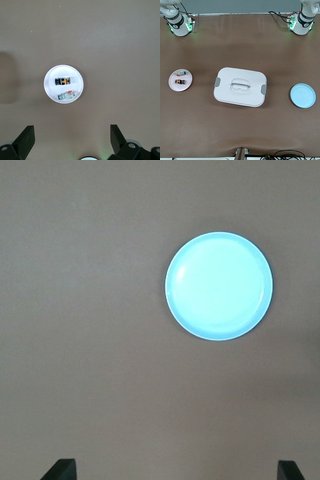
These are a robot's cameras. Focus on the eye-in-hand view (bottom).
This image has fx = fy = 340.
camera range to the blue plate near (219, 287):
23.7 inches.
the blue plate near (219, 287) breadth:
7.4 inches.
